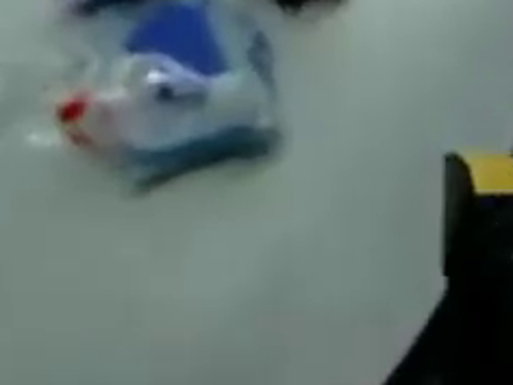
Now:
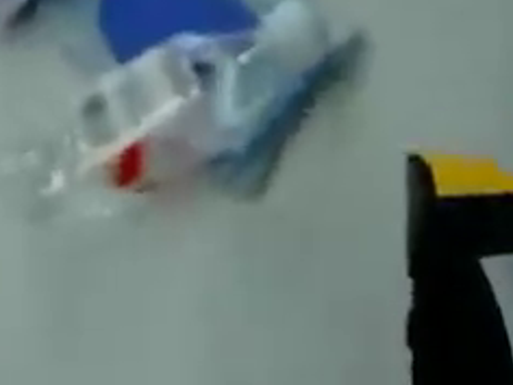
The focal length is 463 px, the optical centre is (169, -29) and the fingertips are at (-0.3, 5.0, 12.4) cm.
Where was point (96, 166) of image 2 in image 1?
[54, 100]
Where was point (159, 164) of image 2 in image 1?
[91, 125]
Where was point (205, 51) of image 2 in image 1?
[167, 74]
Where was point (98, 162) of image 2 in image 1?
[56, 99]
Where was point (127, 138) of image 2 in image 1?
[80, 92]
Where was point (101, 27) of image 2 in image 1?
[129, 41]
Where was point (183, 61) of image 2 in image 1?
[150, 73]
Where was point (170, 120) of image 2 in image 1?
[114, 102]
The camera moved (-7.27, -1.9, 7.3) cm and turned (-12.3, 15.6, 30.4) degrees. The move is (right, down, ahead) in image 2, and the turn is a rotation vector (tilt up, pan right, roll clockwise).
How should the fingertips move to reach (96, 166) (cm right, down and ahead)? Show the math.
Same point in image 1: (54, 100)
Lens distortion: large, but it has little effect on this depth
Without the rotation = (54, 100) rotated by (12.3, -15.6, -30.4) degrees = (-15, 83)
Disparity in x = -15 - 96 = -111 px
Pixels from centre = -15 - 169 = -184 px
Depth = (focal length * move right - pixels from centre * move ahead) / disparity = (463 * (-7.27) - (-184) * 7.3) / (-111) = (-3366.01 - (-1343.2)) / (-111) = -2022.81 / (-111) = 18.2 cm
Right of the camera ~ -3.1 cm
Down from the camera ~ 8.3 cm
From the fingertips = (right, down, depth) - fingertips = (-3.1, 8.3, 18.2) - (-0.3, 5.0, 12.4) = (-2.8, 3.3, 5.8) cm
Between the fingers? no
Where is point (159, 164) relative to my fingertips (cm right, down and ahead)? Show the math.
Same point in image 1: (91, 125)
Lens distortion: large, but it has little effect on this depth
Without the rotation = (91, 125) rotated by (12.3, -15.6, -30.4) degrees = (33, 81)
Disparity in x = 33 - 159 = -126 px
Pixels from centre = 33 - 169 = -136 px
Depth = (focal length * move right - pixels from centre * move ahead) / disparity = (463 * (-7.27) - (-136) * 7.3) / (-126) = (-3366.01 - (-992.8)) / (-126) = -2373.21 / (-126) = 18.8 cm
Right of the camera ~ -0.4 cm
Down from the camera ~ 8.4 cm
From the fingertips = (right, down, depth) - fingertips = (-0.4, 8.4, 18.8) - (-0.3, 5.0, 12.4) = (-0.1, 3.4, 6.4) cm
Between the fingers? no
